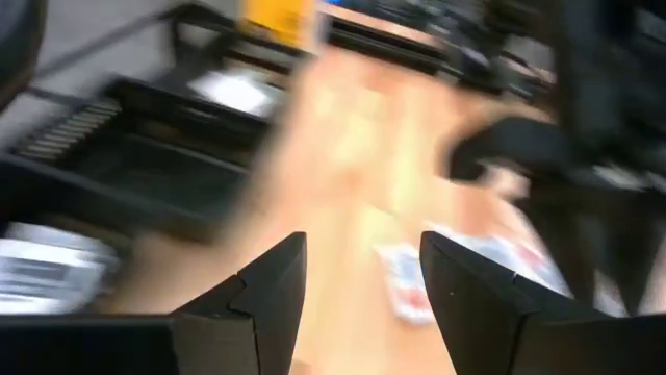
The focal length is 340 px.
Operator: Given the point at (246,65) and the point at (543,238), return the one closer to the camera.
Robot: point at (543,238)
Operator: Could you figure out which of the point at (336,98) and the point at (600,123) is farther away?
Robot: point at (336,98)
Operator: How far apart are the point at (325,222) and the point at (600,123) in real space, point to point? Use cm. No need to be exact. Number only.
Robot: 19
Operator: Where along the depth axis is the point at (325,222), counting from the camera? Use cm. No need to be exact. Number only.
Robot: 29
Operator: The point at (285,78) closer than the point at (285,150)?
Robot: nope
